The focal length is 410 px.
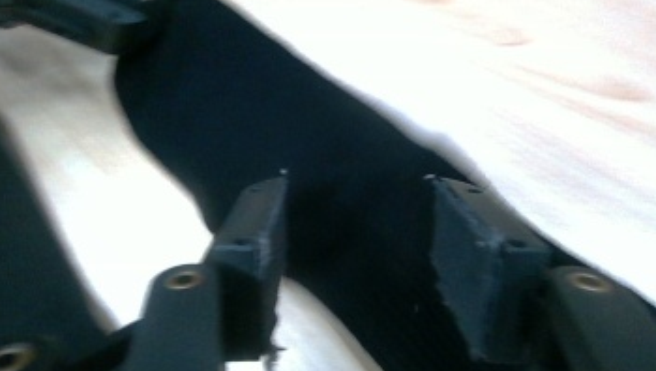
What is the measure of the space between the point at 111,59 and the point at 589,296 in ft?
0.743

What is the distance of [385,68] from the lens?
18.5 centimetres

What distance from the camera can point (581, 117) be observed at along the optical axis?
0.164m

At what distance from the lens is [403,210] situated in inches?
5.79

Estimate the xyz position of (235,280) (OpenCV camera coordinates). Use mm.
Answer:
(-17, 17, 73)

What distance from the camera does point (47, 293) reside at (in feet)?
0.528

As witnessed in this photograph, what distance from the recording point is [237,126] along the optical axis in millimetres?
179

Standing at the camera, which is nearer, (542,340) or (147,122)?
(542,340)

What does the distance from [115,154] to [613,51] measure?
0.223 metres

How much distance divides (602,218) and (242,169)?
138mm

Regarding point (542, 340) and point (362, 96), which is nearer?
point (542, 340)

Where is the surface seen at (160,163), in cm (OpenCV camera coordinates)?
(-7.5, -1.0, 18.0)

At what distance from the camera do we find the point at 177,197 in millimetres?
172

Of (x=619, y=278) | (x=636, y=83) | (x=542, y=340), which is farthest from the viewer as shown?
(x=636, y=83)

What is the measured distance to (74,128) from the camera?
19.4 cm

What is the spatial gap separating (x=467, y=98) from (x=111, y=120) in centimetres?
16.4

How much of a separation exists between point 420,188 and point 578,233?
58 mm

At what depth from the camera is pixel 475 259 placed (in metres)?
0.078

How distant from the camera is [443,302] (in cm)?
12.0

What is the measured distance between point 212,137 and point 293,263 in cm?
6.9

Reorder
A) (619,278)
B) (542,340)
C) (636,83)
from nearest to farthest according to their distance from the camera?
1. (542,340)
2. (619,278)
3. (636,83)

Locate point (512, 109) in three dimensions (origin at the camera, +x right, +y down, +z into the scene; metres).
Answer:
(0.076, -0.031, 0.169)

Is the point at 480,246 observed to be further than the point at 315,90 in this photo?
No
